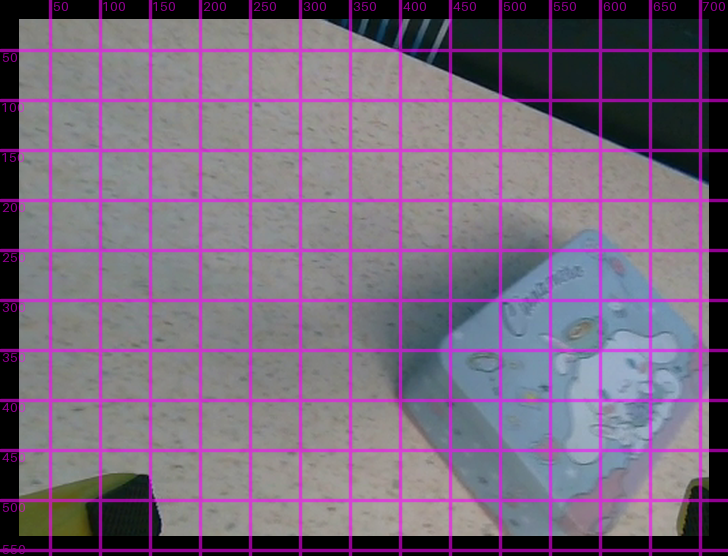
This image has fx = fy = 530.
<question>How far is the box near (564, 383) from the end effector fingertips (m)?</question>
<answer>~0.22 m.</answer>
